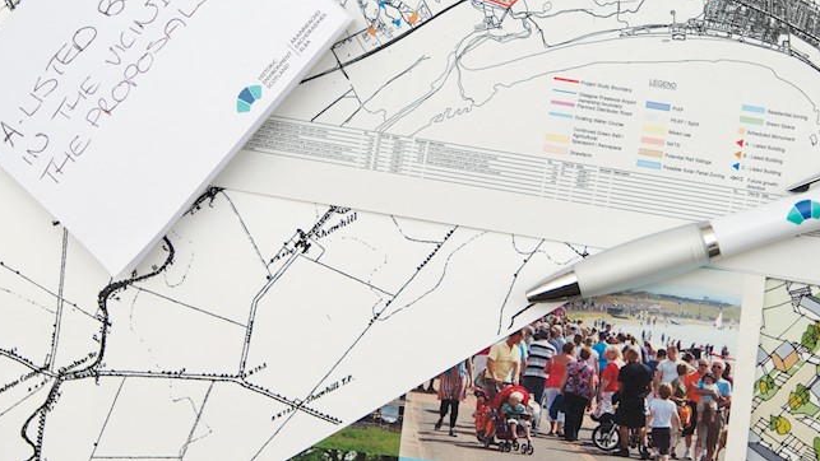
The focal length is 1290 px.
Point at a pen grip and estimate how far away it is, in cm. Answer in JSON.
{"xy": [643, 261], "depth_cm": 37.2}
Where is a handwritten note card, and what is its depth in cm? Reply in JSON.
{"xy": [140, 60], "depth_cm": 38.6}
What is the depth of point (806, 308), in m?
0.380
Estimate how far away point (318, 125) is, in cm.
38.8
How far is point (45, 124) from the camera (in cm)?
38.8
